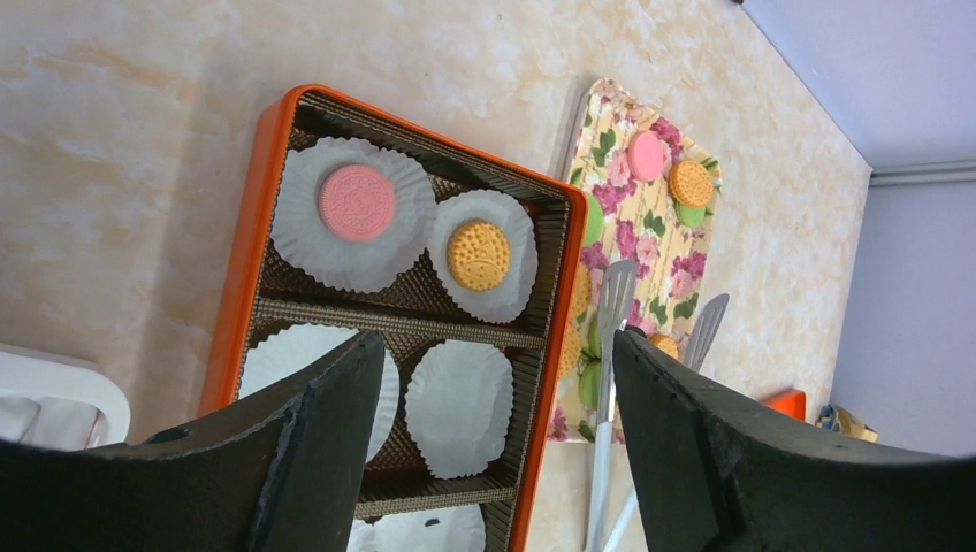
Which way the tray near <275, 298> moves to reach the orange cookie near <479, 253>, left or right in the image: right.
The vertical direction in the picture that takes the tray near <275, 298> to the pink cookie near <357, 200> is up.
The move from the orange cookie near <479, 253> to the pink cookie near <357, 200> in camera left/right, up/down and forward/back is 7 cm left, 3 cm up and 5 cm back.
